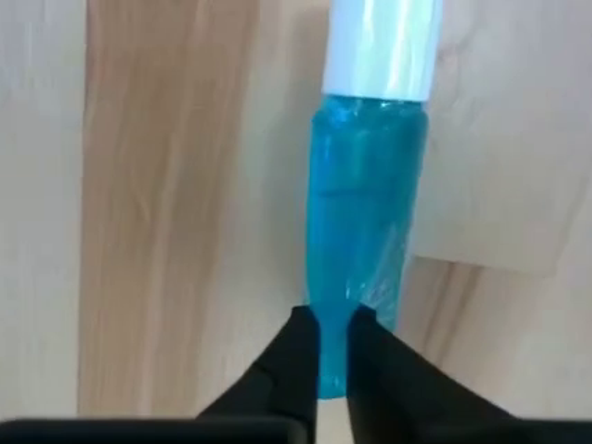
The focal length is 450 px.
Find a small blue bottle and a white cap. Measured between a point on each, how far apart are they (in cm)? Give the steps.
Small blue bottle: pixel (368, 122), depth ≈ 9.5 cm
White cap: pixel (385, 29), depth ≈ 9.3 cm
Difference across the image ≈ 1.9 cm
Depth difference = 9.5 - 9.3 = 0.2 cm
Distance = √(difference across the image² + depth difference²) = √(1.9² + 0.2²) = 1.9 cm
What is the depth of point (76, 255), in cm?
11.6
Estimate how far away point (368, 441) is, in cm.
8.0
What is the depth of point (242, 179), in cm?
11.1
